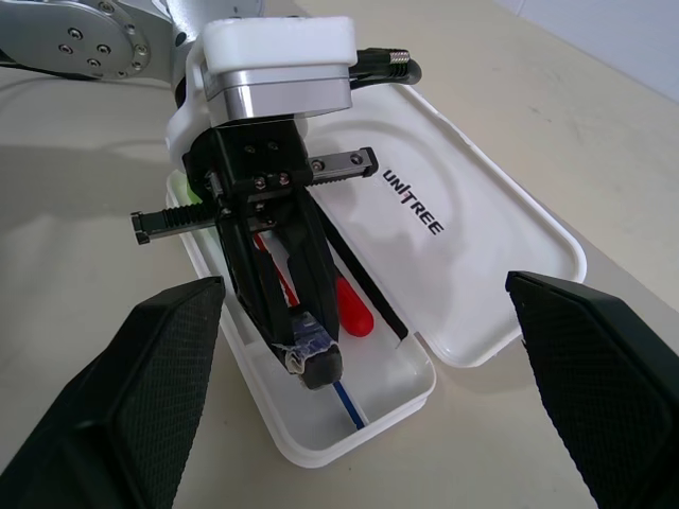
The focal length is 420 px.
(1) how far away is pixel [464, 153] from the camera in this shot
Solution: approx. 247 millimeters
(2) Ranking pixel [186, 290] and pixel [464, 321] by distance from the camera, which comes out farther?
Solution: pixel [464, 321]
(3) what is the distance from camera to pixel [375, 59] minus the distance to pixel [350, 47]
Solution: approx. 27 millimeters
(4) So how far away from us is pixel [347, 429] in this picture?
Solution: approx. 211 millimeters
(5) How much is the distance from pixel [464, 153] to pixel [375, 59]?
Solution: approx. 112 millimeters
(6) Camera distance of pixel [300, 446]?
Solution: approx. 197 millimeters
